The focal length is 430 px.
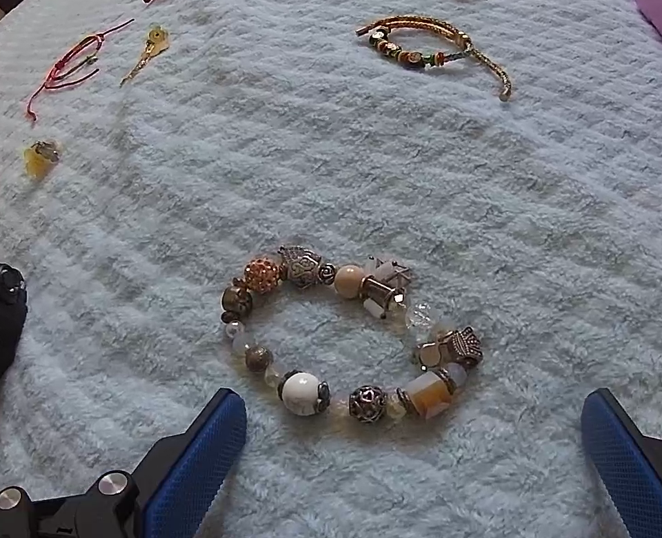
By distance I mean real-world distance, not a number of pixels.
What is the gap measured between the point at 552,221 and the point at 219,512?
13.9 centimetres

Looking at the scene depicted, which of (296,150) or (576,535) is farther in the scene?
(296,150)

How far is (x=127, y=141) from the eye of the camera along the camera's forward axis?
0.628ft

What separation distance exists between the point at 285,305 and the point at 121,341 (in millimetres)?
63

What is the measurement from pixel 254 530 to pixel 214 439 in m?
0.029

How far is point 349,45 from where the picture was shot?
203mm

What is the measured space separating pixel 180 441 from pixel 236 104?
15.3 centimetres

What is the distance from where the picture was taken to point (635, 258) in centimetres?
11.6

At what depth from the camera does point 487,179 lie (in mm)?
142

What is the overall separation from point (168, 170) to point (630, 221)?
0.611 feet

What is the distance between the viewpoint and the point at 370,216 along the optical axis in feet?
0.471

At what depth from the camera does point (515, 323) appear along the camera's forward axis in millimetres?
115

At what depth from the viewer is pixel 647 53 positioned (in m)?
0.177

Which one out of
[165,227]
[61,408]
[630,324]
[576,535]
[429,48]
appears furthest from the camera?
[429,48]

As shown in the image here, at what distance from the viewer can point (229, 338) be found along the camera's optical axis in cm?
13.0

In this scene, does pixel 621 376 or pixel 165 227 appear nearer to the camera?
pixel 621 376

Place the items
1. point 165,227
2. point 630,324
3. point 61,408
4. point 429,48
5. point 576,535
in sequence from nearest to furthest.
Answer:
point 576,535 < point 630,324 < point 61,408 < point 165,227 < point 429,48

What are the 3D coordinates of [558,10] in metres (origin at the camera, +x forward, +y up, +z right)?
(0.208, 0.172, 0.137)

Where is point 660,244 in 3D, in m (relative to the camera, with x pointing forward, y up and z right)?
(0.116, 0.010, 0.115)

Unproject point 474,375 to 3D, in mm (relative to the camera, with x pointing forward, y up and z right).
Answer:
(110, -30, 39)

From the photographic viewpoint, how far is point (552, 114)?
0.512 ft

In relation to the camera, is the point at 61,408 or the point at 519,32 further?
the point at 519,32

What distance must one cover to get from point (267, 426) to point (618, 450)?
9.2 cm
